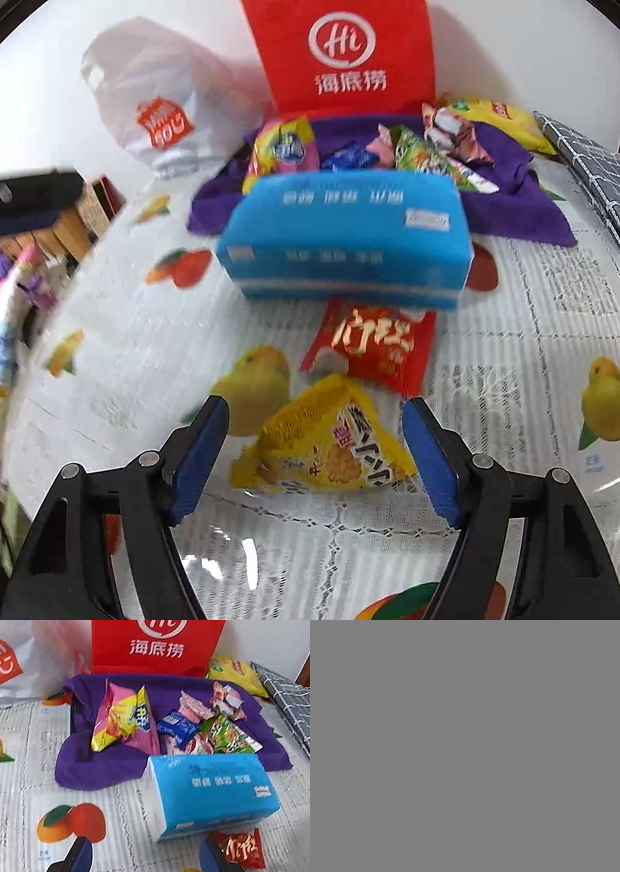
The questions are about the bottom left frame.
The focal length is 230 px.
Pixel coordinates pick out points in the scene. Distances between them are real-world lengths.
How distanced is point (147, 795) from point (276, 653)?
608 millimetres

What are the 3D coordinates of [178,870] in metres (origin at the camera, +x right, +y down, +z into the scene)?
(0.027, 0.137, 0.230)

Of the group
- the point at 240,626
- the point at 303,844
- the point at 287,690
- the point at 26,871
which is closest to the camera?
the point at 26,871

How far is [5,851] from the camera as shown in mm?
201

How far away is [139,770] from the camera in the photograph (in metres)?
0.287

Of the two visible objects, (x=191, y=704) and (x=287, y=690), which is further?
(x=287, y=690)

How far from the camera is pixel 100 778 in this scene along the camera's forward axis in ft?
0.881

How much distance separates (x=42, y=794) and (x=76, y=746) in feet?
0.247

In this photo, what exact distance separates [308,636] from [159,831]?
73.9cm

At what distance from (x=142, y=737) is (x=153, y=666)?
178mm

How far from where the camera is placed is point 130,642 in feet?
1.229

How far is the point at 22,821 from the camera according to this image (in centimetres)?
23.2

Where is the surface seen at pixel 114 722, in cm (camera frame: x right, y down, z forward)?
(-5.3, -3.2, 30.6)

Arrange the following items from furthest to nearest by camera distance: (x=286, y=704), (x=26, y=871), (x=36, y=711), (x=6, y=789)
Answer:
1. (x=286, y=704)
2. (x=36, y=711)
3. (x=6, y=789)
4. (x=26, y=871)

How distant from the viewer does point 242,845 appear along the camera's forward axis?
0.240 m

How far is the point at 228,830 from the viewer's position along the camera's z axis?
27.1 centimetres

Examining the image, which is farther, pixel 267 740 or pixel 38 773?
pixel 267 740

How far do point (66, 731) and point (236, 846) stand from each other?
290 millimetres

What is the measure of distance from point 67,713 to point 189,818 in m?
0.268

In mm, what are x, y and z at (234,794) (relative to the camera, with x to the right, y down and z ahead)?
(89, 52, 243)

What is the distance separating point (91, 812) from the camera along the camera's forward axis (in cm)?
25.9

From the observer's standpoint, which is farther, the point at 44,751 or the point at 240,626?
the point at 240,626

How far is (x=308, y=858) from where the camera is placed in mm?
262
